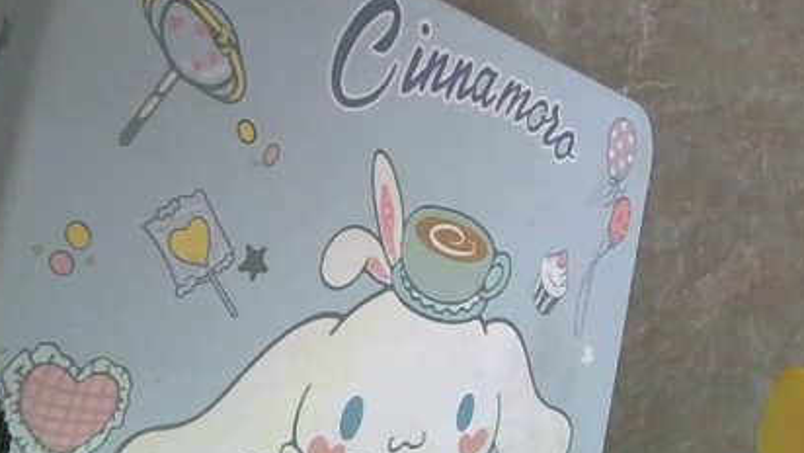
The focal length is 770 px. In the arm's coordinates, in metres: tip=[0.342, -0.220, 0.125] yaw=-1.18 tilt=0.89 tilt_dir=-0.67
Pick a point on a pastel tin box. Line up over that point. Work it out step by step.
Pastel tin box: at (276, 239)
Spot straight below the gripper: (205, 333)
Offset right in the image: about 0.014 m
Offset up in the image: about 0.013 m
Image right, in the arm's axes = (cos(yaw), sin(yaw)) = (cos(-1.18), sin(-1.18)) = (0.381, -0.925)
Image up, in the arm's axes = (-sin(yaw), cos(yaw)) = (0.925, 0.381)
Move = offset right * image right + offset up * image up = 0.014 * (0.381, -0.925) + 0.013 * (0.925, 0.381) = (0.017, -0.008) m
New position = tip + move = (0.342, -0.220) + (0.017, -0.008) = (0.359, -0.228) m
Distance to move = sqrt(0.017^2 + (-0.008)^2) = 0.019 m
Already lined up (within 0.02 m)? 0.019 < 0.02, so yes
